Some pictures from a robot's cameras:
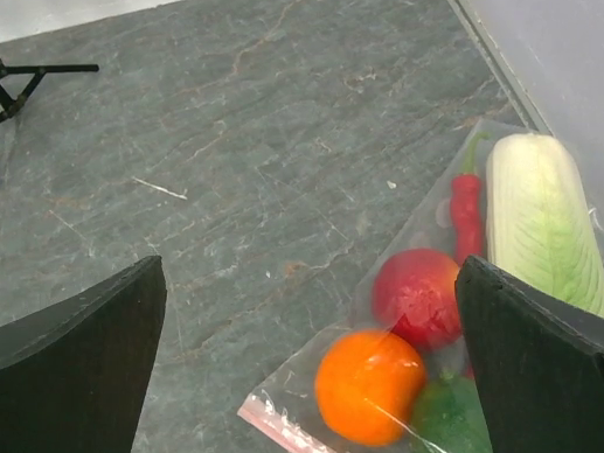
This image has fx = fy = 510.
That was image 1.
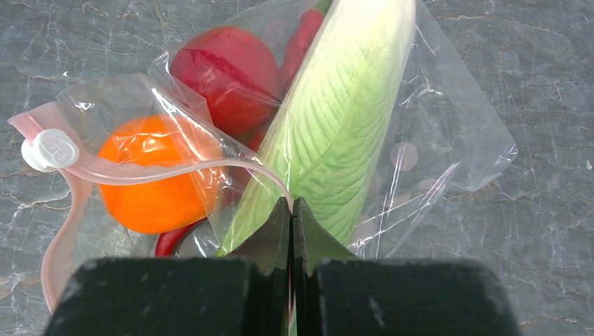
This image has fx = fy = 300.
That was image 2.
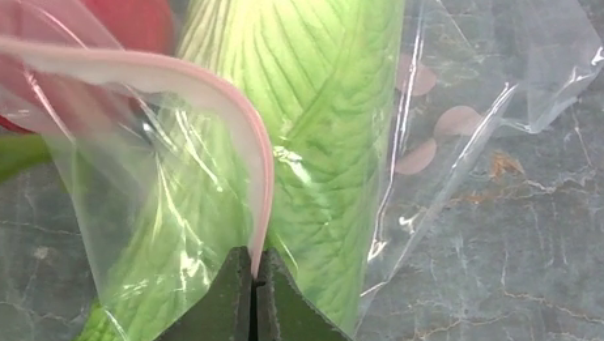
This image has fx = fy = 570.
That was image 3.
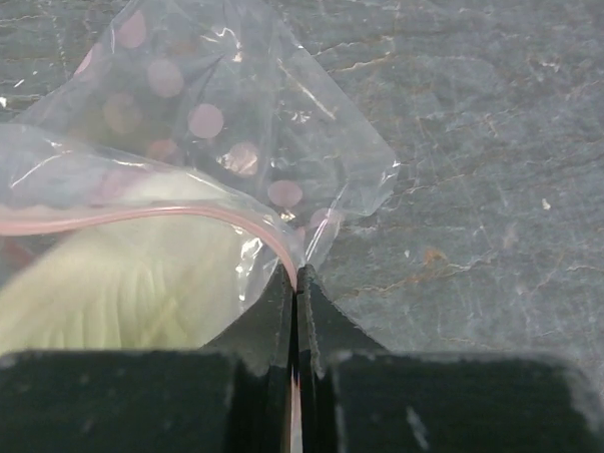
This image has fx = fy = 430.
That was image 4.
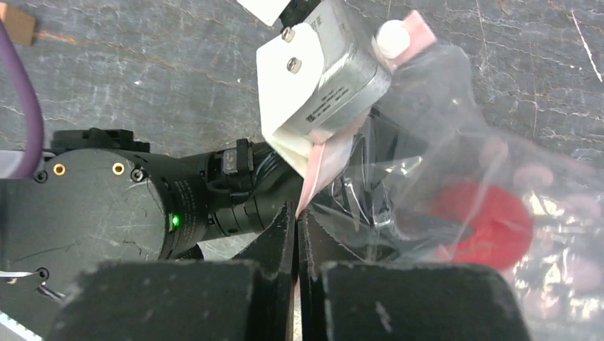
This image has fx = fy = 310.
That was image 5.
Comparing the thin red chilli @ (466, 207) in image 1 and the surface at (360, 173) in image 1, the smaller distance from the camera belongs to the thin red chilli @ (466, 207) in image 1.
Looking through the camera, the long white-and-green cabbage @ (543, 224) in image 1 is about 14.0 inches away.
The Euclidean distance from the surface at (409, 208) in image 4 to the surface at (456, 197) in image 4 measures 1.8 inches.
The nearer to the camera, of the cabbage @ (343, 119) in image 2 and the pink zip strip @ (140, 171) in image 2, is the pink zip strip.
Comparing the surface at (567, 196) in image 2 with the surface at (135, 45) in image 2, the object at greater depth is the surface at (567, 196) in image 2.
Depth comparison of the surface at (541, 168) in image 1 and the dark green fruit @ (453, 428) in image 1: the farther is the surface at (541, 168) in image 1.
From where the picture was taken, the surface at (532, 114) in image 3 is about 11.8 inches away.
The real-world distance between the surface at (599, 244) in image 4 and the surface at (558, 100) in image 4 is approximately 5.5 inches.
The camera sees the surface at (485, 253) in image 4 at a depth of 13.8 inches.
